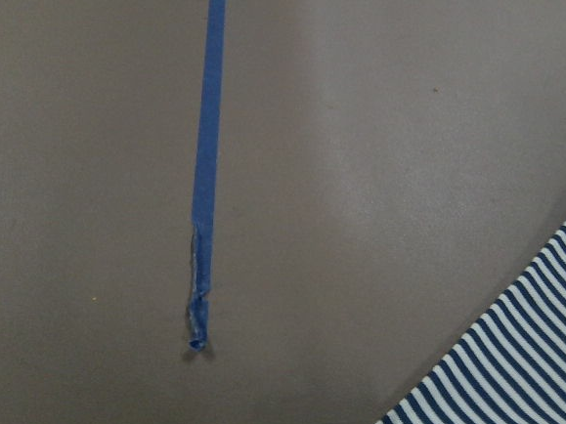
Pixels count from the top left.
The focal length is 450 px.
For my depth test, please say which of the spot at (345, 130) and the spot at (355, 371) is the farther object.

spot at (345, 130)

Could you estimate how far the spot at (125, 117) is from the camera? [inches]

9.1

Compare the depth of the spot at (292, 14) and the spot at (367, 205). Which is farther?

spot at (292, 14)

How far away from the viewer does the spot at (386, 289) sit? [inches]

7.6

From the camera's point of view, is the spot at (342, 186) more than 7 inches away?

yes

need distance the spot at (386, 289) to the spot at (292, 14)
[inches]

6.9

